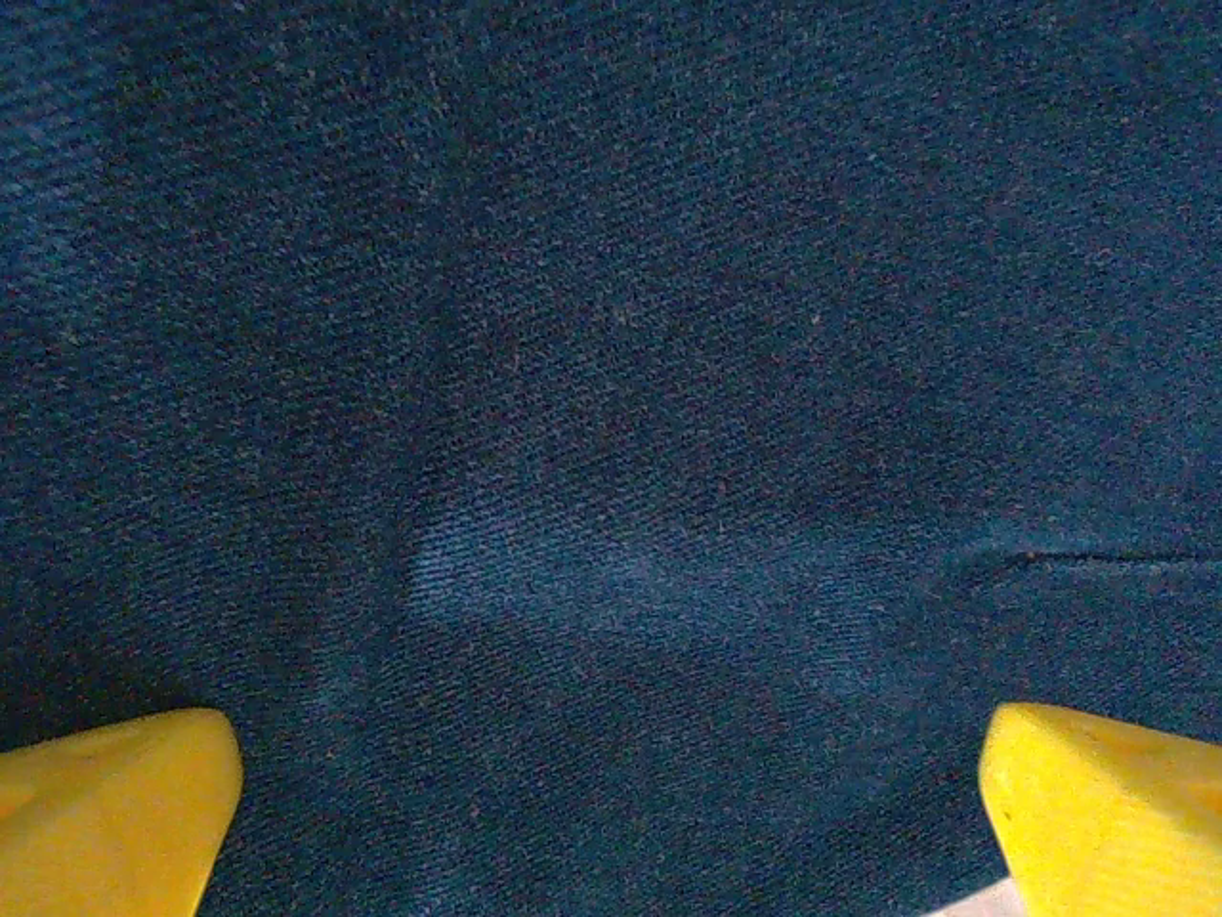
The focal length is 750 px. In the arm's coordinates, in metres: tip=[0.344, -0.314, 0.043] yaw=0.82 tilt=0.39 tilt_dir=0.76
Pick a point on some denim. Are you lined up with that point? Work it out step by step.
Denim: at (604, 419)
Where the gripper would land: (554, 647)
Offset right in the image ≈ 0.008 m
Offset up in the image ≈ 0.034 m
Image right, in the arm's axes = (cos(yaw), sin(yaw)) = (cos(0.82), sin(0.82)) = (0.682, 0.731)
Image up, in the arm's axes = (-sin(yaw), cos(yaw)) = (-0.731, 0.682)
Move = offset right · image right + offset up · image up = 0.008 · (0.682, 0.731) + 0.034 · (-0.731, 0.682) = (-0.019, 0.029) m
Target = tip + move = (0.344, -0.314) + (-0.019, 0.029) = (0.325, -0.285) m
Length of the move = √((-0.019)² + 0.029²) = 0.035 m
Lined up (within 0.02 m)? 0.035 ≥ 0.02, so no
